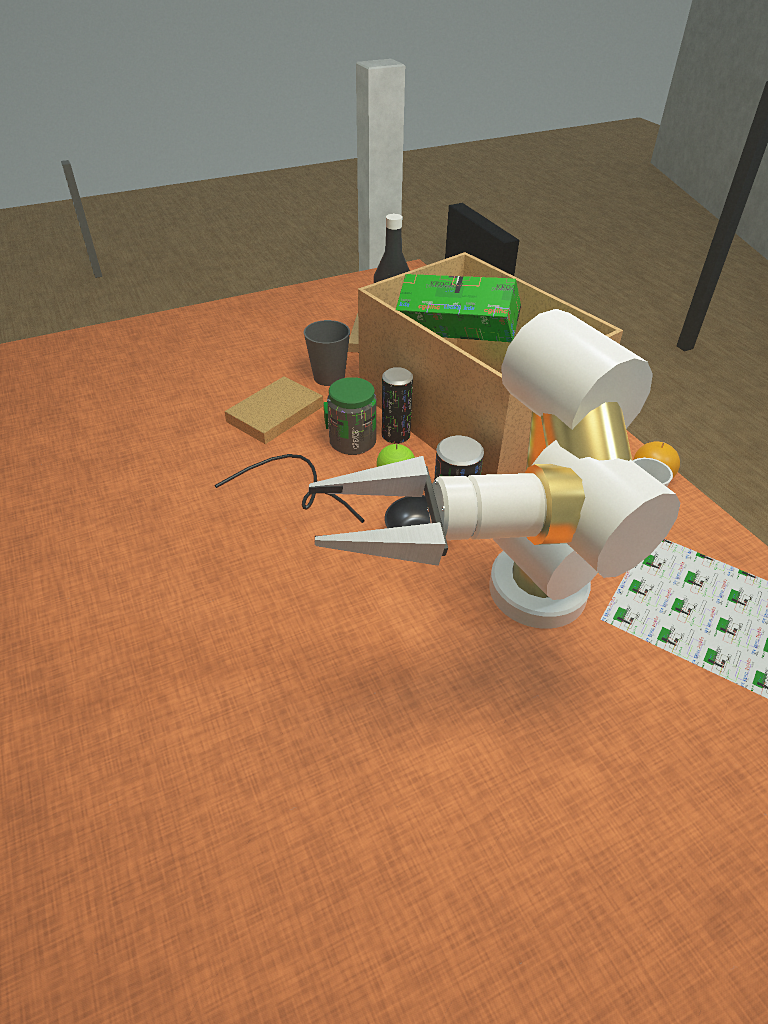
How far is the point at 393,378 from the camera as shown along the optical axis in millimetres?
1177

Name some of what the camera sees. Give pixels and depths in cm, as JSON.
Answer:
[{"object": "box", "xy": [462, 305], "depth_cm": 113.6}]

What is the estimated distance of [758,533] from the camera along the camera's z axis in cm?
243.7

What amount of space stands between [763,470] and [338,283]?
1.902m

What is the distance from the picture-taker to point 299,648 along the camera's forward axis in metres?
0.938

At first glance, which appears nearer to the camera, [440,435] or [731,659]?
[731,659]

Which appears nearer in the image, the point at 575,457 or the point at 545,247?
the point at 575,457

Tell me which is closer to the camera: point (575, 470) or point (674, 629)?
point (575, 470)

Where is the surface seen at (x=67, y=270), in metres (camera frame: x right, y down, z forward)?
(-1.785, -1.362, 3.894)

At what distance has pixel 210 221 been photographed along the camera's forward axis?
14.522 ft

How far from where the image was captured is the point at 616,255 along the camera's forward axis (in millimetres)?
4113

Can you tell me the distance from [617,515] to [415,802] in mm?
401

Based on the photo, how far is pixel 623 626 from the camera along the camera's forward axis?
3.181 feet

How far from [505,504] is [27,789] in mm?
633

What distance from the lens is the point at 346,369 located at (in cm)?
144.3

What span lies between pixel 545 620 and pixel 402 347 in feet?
1.753

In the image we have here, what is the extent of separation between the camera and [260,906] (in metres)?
0.709

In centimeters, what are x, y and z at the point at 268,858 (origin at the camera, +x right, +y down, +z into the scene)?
(-12.4, 37.2, 74.2)
